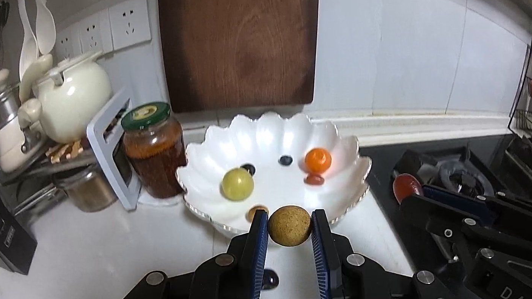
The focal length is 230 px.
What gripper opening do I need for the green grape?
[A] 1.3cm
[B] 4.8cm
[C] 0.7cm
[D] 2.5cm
B

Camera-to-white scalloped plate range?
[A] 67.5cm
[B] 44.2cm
B

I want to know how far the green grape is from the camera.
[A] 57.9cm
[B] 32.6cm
B

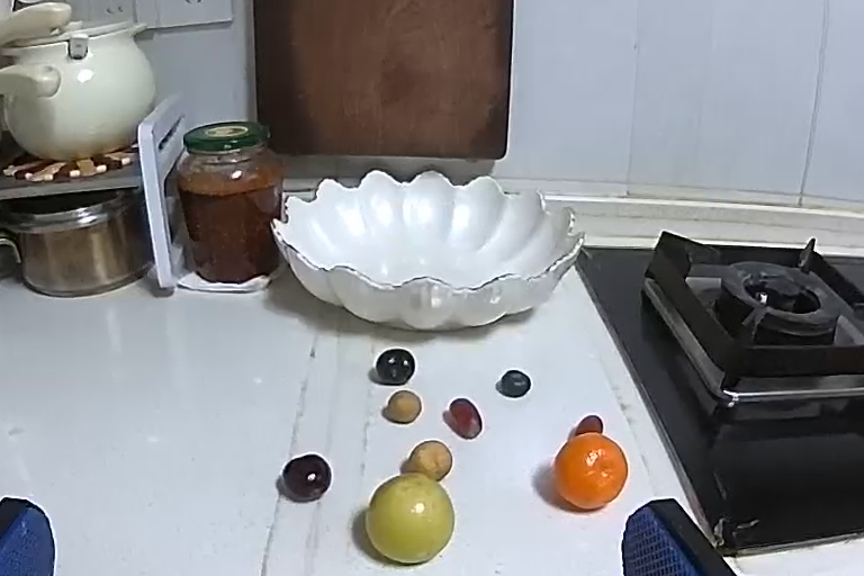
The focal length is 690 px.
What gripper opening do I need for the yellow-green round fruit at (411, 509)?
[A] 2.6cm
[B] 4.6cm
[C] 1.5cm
B

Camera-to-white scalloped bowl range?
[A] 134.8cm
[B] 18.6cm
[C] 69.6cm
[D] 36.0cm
C

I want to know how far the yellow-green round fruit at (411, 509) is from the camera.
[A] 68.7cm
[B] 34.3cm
B

